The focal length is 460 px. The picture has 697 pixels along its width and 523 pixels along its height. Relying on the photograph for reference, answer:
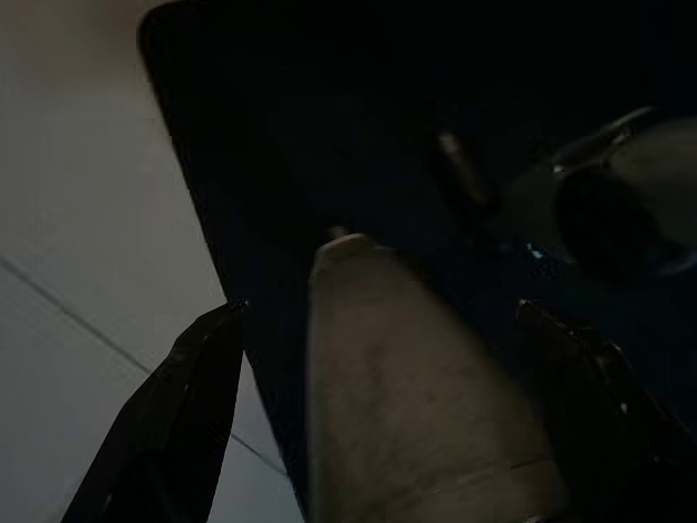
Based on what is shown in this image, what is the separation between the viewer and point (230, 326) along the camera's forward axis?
0.311 ft

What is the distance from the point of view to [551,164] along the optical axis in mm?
291

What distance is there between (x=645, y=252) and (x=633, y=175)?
41 mm

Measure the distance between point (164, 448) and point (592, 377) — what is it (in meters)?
0.069

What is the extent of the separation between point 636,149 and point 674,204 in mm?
37

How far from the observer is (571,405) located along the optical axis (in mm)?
82

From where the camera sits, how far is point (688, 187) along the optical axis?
209mm

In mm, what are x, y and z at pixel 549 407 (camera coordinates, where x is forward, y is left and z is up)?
(91, -40, -29)

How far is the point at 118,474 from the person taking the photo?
0.062m

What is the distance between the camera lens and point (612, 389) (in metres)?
0.072

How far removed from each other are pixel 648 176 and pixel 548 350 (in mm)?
185

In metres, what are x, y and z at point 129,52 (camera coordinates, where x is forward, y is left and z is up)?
(0.437, 0.211, 0.201)

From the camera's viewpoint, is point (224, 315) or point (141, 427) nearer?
point (141, 427)

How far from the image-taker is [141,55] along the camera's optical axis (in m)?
0.443

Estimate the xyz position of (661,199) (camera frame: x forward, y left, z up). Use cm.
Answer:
(22.2, -15.5, 3.1)

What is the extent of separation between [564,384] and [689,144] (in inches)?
7.44

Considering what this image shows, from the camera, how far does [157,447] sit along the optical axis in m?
0.065

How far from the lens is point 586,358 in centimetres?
7.9
